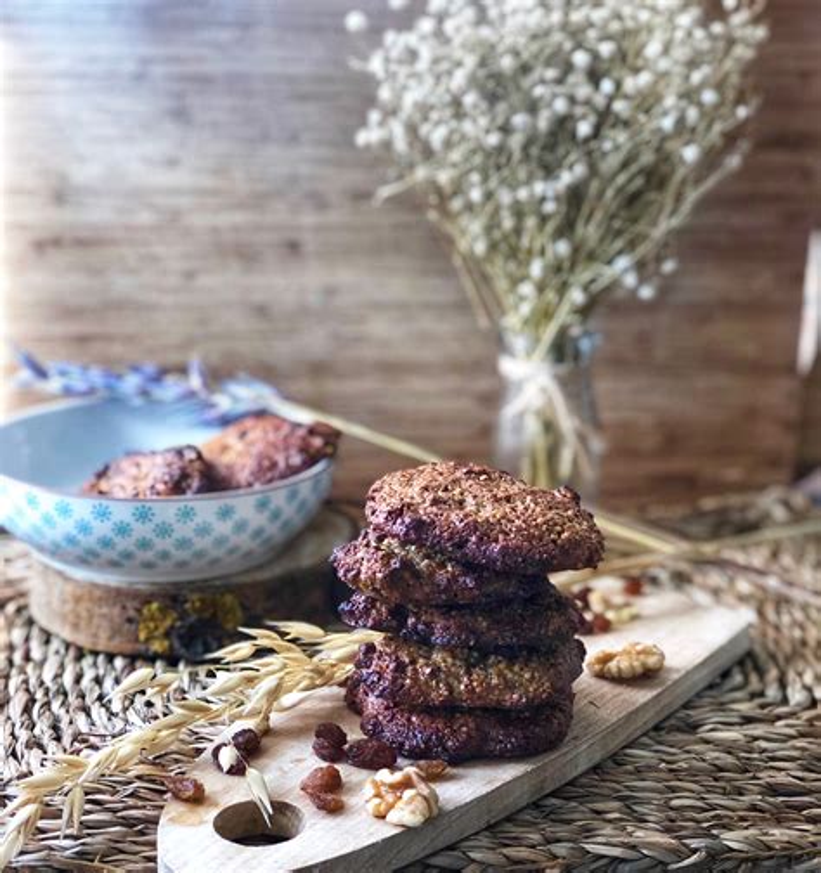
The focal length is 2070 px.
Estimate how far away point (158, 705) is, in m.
0.925
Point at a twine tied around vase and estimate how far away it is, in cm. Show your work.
Pixel: (548, 416)
Endpoints: (518, 357), (582, 478)
Apparent span = √((582 − 518)² + (478 − 357)²) = 137 px
Real span ≈ 7.3 cm
Depth = focal length × real span / apparent span = 2070 × 7.3 / 137 = 110.3 cm
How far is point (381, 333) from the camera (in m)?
1.194
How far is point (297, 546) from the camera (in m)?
1.026
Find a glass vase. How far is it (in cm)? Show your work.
Pixel: (549, 416)
Endpoints: (525, 338), (558, 485)
Apparent span = √((558 − 525)² + (485 − 338)²) = 151 px
Real span ≈ 8.1 cm
Depth = focal length × real span / apparent span = 2070 × 8.1 / 151 = 111.0 cm
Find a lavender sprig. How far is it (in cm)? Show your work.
Pixel: (191, 395)
Endpoints: (18, 361), (437, 458)
Apparent span = √((437 − 18)² + (458 − 361)²) = 430 px
Real span ≈ 22.7 cm
Depth = focal length × real span / apparent span = 2070 × 22.7 / 430 = 109.3 cm
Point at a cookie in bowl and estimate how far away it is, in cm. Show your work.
Pixel: (267, 451)
Endpoints: (206, 459), (338, 437)
Apparent span = √((338 − 206)² + (459 − 437)²) = 134 px
Real span ≈ 6.5 cm
Depth = focal length × real span / apparent span = 2070 × 6.5 / 134 = 100.4 cm
